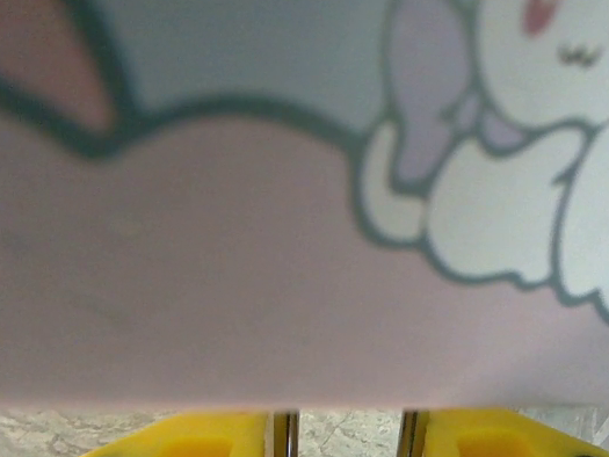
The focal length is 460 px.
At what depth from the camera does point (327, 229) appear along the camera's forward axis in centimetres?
4.8

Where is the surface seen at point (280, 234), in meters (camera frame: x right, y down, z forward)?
(-0.002, 0.001, 0.047)

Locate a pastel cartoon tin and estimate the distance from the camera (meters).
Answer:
[306, 187], 0.046 meters

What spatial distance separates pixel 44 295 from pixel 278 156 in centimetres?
2.8

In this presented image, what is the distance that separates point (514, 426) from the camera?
0.222 feet

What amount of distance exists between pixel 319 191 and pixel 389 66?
14mm

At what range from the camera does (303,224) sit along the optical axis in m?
0.047

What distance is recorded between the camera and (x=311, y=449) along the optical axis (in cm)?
15.8

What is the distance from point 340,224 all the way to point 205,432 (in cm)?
4.5

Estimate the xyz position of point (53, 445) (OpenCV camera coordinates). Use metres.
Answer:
(-0.061, 0.053, 0.112)

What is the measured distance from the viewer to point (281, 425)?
3.24 inches

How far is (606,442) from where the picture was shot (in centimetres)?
30.0

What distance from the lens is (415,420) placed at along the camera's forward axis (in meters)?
0.071

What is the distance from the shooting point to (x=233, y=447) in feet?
0.218
